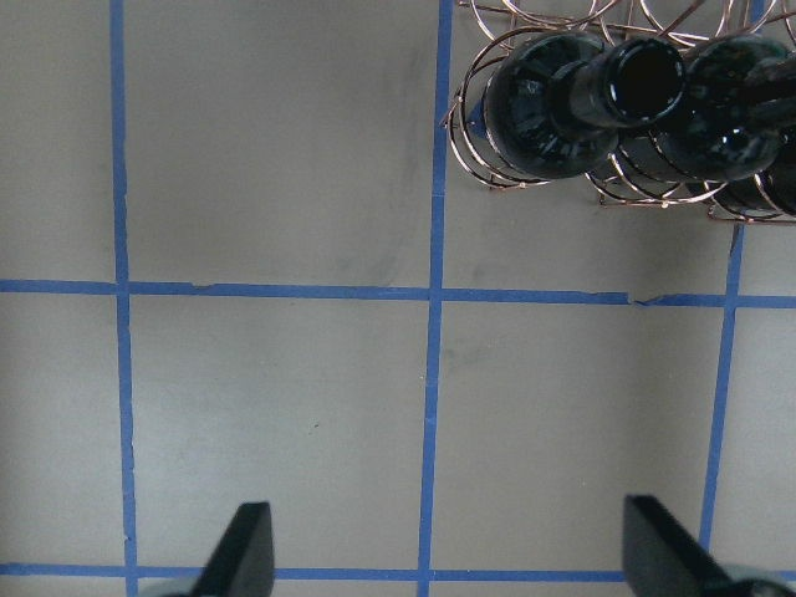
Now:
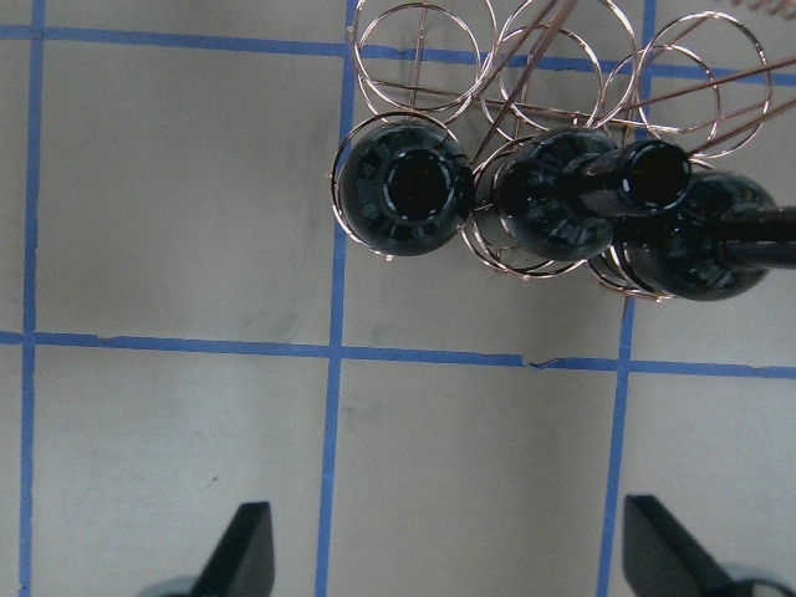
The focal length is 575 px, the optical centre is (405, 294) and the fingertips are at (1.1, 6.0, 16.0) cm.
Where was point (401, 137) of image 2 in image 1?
[552, 49]
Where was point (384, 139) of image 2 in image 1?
[533, 55]
